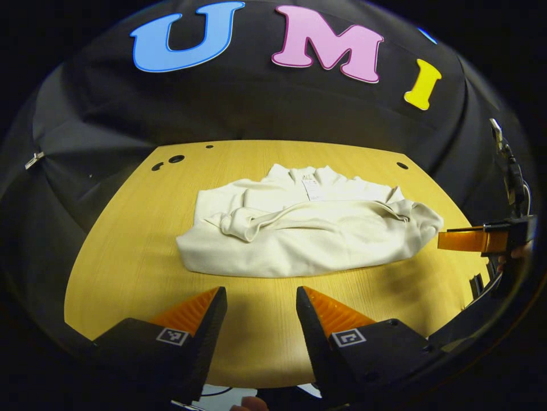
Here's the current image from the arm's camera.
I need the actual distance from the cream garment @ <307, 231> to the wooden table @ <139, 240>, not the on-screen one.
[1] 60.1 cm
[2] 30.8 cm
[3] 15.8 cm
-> [2] 30.8 cm
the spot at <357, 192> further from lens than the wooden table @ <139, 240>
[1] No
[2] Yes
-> [2] Yes
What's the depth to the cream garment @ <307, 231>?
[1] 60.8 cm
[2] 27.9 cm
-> [2] 27.9 cm
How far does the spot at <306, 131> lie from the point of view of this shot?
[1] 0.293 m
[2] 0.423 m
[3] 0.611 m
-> [3] 0.611 m
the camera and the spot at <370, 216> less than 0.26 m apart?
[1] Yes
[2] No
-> [2] No
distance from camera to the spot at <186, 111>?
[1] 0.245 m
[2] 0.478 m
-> [2] 0.478 m
